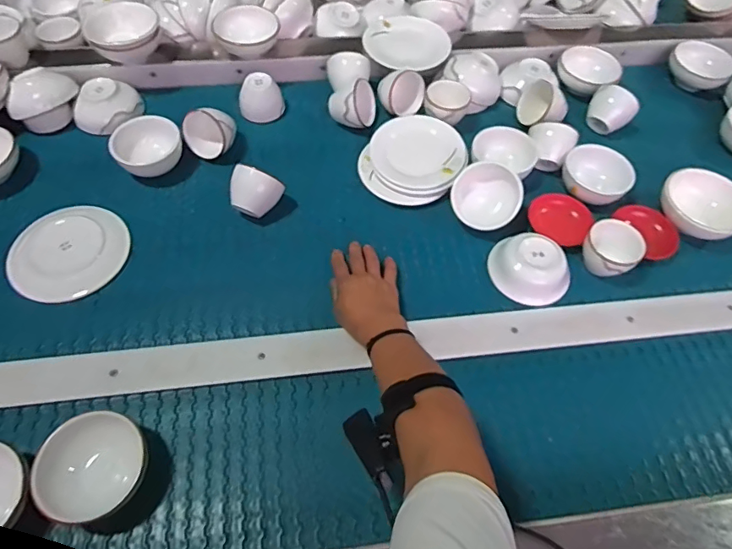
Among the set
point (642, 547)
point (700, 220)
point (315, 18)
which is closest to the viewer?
point (642, 547)

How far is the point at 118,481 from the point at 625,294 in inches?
26.46

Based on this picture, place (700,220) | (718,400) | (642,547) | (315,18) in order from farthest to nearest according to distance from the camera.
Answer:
1. (315,18)
2. (700,220)
3. (718,400)
4. (642,547)

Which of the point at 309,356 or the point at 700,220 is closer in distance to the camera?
the point at 309,356

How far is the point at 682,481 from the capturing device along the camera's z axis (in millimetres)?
563

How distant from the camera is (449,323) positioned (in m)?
0.651

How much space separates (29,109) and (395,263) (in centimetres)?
61.4

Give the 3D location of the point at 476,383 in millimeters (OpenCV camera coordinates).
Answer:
(137, 135, 614)

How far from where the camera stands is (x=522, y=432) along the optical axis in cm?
58.5

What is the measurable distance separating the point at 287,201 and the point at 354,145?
0.163 m

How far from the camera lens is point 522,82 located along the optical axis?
2.853ft

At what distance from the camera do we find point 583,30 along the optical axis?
36.53 inches

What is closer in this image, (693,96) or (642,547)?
(642,547)

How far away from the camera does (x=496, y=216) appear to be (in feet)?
2.344

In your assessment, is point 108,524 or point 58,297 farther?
point 58,297

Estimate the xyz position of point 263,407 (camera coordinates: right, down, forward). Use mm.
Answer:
(-121, 157, 584)

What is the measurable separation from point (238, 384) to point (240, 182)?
0.902ft

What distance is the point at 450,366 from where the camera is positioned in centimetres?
62.3

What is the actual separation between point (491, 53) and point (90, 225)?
716 millimetres

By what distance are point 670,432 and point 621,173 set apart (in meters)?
0.380

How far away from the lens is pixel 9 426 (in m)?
0.554

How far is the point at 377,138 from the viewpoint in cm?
78.0

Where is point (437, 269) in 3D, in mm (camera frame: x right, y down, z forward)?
(101, -8, 698)
